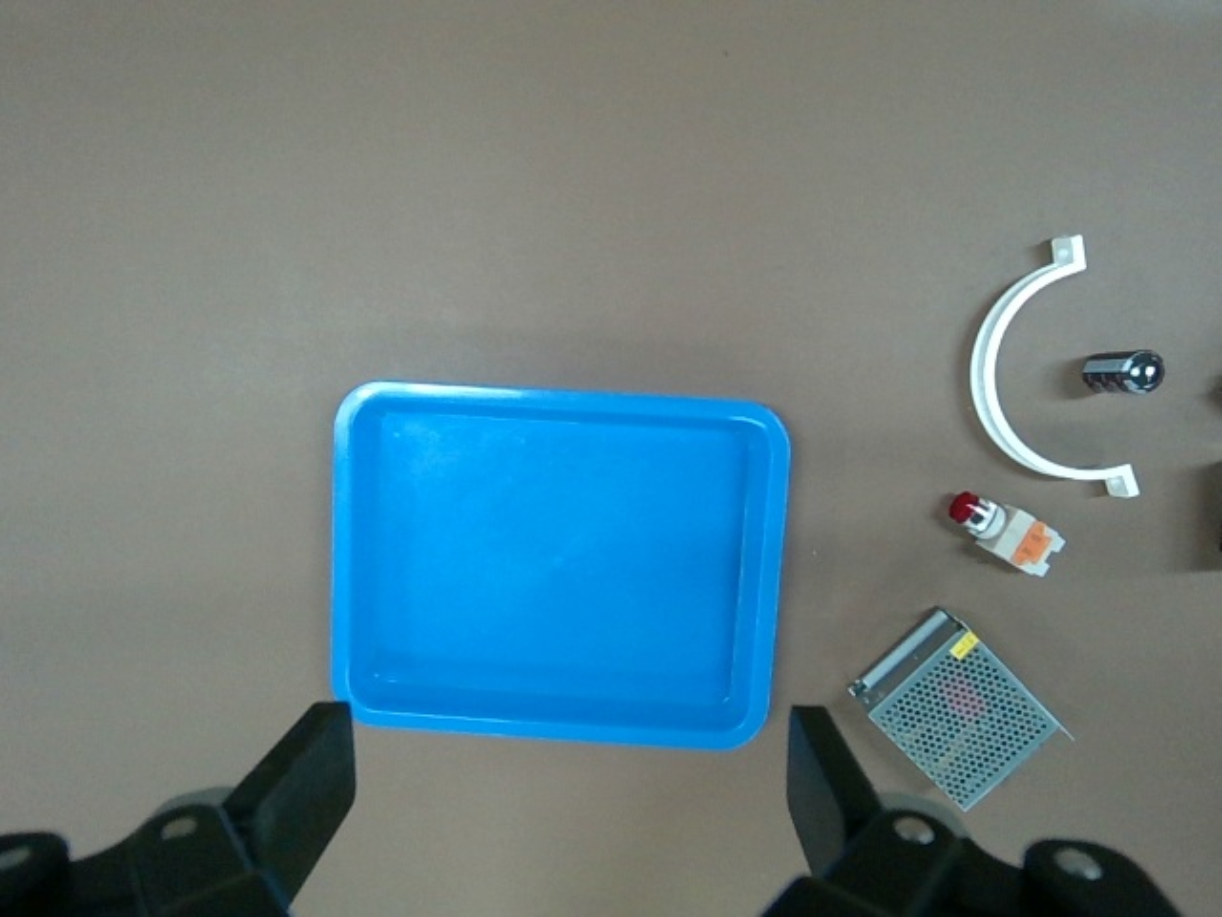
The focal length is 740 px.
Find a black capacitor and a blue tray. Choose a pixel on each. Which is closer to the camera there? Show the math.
Black capacitor: pixel (1127, 371), depth ~ 51.1 cm
Blue tray: pixel (558, 558), depth ~ 57.7 cm
Comparison: 51.1 < 57.7
Answer: black capacitor
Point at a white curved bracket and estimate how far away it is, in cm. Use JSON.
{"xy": [1066, 249], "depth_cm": 53.1}
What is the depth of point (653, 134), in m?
0.55
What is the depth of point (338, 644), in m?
0.56
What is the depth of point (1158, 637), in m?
0.58
